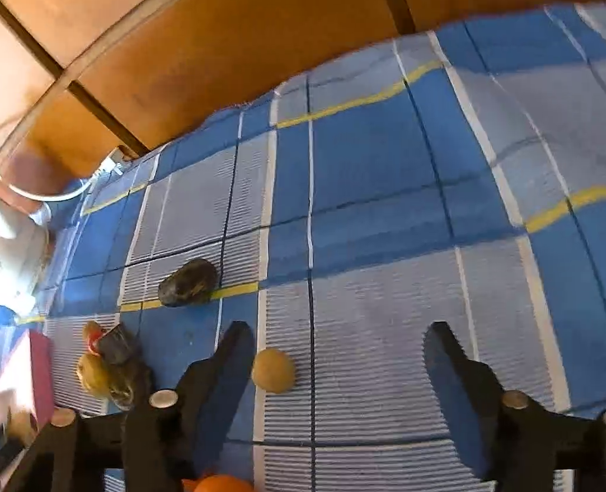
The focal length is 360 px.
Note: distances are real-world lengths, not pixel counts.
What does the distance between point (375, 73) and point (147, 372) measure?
0.323 m

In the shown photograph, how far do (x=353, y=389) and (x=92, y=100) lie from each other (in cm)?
45.5

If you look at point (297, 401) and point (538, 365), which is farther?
point (297, 401)

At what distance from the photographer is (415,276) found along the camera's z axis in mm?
204

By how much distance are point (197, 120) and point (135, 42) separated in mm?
135

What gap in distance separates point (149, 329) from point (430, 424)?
0.236 m

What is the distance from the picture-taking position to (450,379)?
8.4 cm

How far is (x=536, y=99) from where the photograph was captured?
0.213 metres

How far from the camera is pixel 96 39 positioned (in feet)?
1.042

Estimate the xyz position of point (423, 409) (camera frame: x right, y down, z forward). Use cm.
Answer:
(6.0, 8.6, 16.7)

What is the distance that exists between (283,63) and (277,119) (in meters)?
0.088

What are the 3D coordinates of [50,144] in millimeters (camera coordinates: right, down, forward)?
(-396, -149, 445)

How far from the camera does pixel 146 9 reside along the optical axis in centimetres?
29.6

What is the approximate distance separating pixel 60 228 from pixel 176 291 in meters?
0.404

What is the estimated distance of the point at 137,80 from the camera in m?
0.373

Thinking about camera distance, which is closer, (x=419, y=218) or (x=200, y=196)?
(x=419, y=218)

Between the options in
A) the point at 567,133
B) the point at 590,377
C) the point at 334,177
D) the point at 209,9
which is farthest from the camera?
the point at 209,9

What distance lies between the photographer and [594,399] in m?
0.120

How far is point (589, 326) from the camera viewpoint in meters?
0.137

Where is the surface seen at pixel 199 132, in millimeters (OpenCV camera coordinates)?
(-121, -128, 390)

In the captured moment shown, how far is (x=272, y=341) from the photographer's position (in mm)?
229

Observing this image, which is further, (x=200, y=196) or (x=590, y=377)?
(x=200, y=196)

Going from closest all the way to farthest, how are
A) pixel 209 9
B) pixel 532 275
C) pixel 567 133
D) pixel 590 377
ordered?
pixel 590 377
pixel 532 275
pixel 567 133
pixel 209 9
